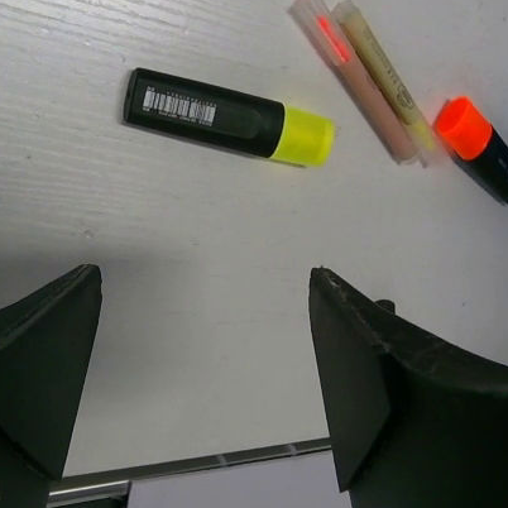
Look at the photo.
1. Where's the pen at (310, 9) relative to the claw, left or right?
Right.
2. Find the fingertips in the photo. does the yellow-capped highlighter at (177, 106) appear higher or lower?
Higher.
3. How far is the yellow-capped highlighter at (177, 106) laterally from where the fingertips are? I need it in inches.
0.5 inches left.
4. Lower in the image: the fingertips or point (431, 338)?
Point (431, 338).
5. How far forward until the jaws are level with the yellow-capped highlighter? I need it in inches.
3.7 inches.
